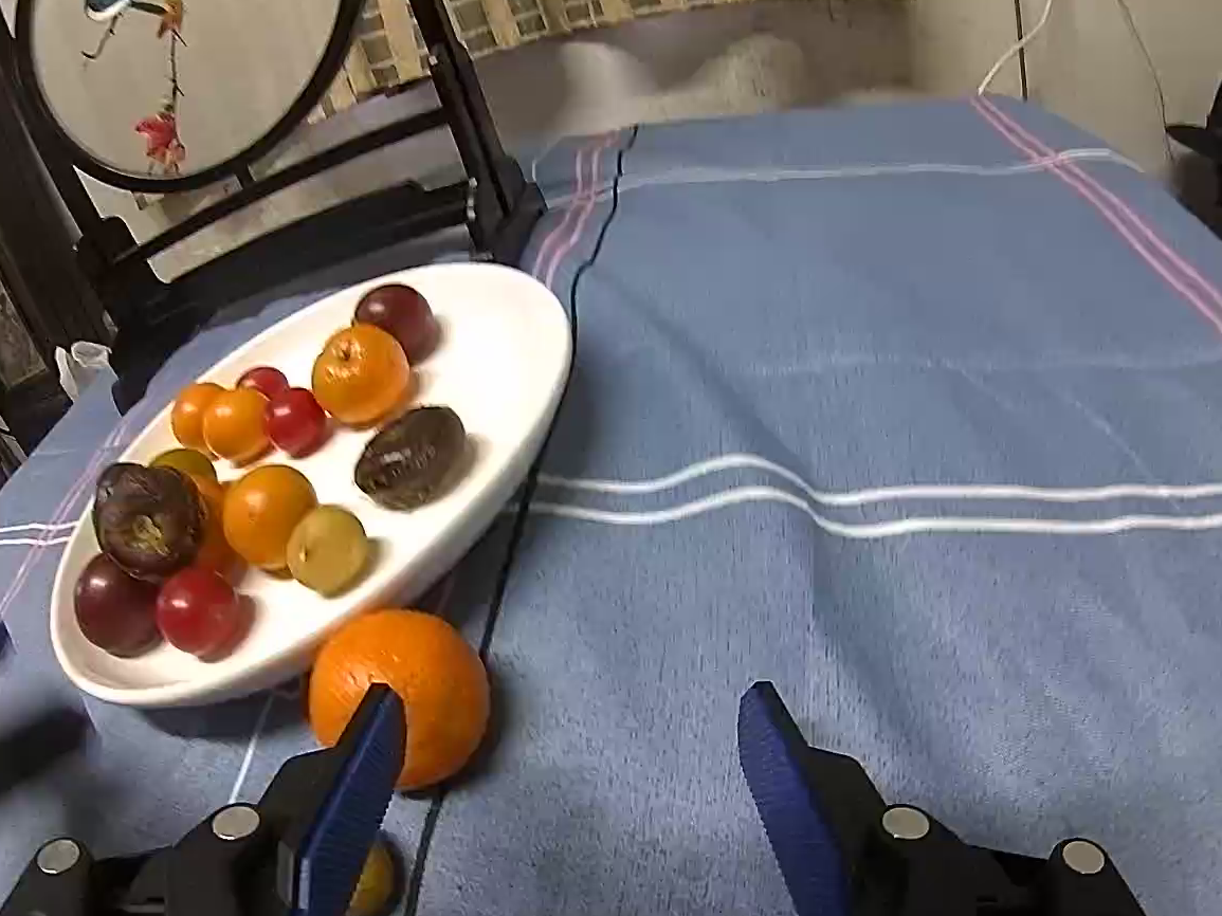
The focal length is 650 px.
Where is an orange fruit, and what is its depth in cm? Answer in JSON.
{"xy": [408, 651], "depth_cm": 14.4}
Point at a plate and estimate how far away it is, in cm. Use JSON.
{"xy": [496, 364], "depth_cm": 26.7}
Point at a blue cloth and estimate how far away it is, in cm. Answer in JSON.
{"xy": [931, 432], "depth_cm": 19.2}
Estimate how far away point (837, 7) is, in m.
0.679
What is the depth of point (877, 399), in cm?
20.9
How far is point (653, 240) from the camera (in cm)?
34.6
